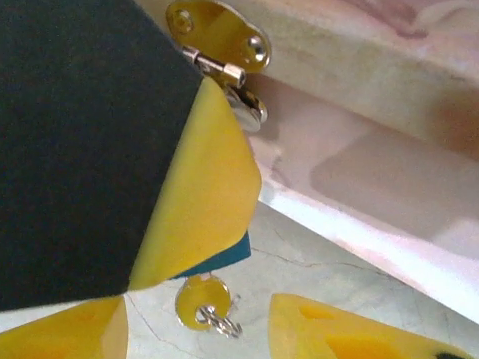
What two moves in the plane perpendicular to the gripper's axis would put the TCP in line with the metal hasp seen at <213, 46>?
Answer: Right 0.3 centimetres, then up 5.9 centimetres
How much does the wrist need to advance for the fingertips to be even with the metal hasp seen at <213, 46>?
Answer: 1.9 centimetres
